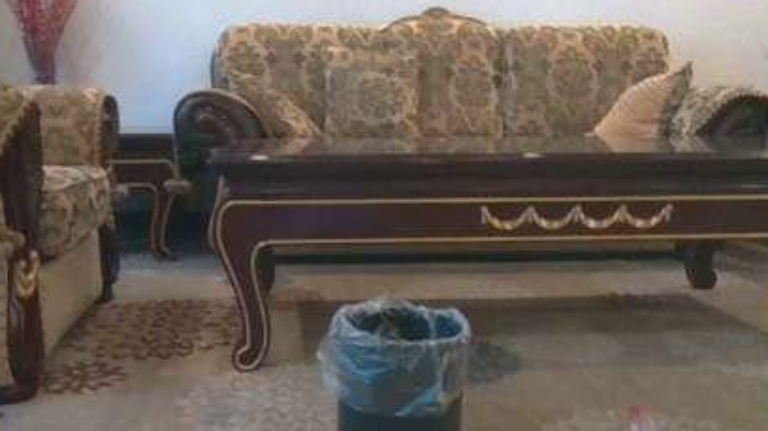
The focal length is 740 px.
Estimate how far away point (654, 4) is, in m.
3.605
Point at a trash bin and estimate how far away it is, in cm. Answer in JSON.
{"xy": [394, 356], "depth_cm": 117.6}
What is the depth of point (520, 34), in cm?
338.0
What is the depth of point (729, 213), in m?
1.763
